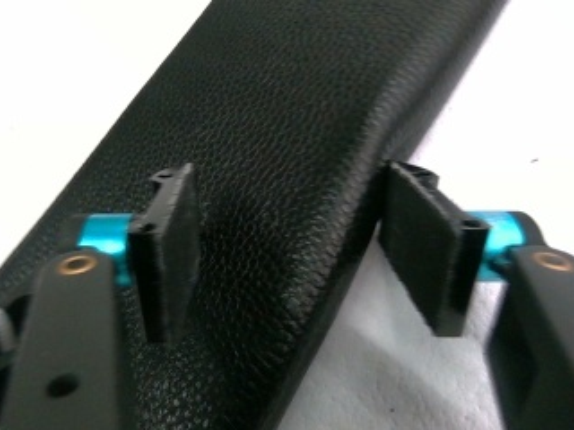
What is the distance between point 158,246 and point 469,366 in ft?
0.24

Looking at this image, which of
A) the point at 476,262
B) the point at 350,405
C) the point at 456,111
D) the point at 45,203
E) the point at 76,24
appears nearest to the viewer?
the point at 476,262

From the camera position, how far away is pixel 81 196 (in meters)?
0.12

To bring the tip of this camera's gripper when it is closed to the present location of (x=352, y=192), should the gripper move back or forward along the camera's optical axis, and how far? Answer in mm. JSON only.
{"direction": "back", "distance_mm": 20}

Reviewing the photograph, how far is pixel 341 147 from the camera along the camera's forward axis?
96mm

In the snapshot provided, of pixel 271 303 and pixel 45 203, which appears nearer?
pixel 271 303

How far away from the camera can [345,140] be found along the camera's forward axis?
97 mm

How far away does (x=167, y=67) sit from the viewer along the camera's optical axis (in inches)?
5.22

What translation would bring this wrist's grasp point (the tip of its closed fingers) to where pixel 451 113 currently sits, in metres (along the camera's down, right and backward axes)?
(-0.037, 0.048, -0.006)

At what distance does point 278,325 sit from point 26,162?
0.14 m

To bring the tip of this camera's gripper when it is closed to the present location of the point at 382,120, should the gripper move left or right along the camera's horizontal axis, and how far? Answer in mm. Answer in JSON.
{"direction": "right", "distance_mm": 22}

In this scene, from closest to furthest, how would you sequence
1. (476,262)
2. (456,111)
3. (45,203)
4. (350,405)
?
(476,262) → (350,405) → (456,111) → (45,203)

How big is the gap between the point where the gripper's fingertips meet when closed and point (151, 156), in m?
0.05

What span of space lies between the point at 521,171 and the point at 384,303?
51mm

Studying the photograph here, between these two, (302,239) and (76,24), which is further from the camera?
(76,24)

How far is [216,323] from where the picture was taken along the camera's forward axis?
0.09m

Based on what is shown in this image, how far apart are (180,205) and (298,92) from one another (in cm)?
4.9

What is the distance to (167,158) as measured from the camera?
112 mm

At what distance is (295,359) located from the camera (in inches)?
3.24

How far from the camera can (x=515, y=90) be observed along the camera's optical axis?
0.12m

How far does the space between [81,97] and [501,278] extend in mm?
176

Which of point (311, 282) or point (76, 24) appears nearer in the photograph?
point (311, 282)

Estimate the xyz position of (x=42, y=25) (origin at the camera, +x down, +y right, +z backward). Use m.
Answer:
(-0.105, -0.136, -0.206)

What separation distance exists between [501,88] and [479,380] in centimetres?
8.2

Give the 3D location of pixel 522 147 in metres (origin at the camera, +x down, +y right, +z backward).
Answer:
(-0.018, 0.063, -0.109)

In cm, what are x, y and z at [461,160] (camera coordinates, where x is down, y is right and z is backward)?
(-1.5, 4.8, -11.2)

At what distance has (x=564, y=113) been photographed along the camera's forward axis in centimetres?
11.1
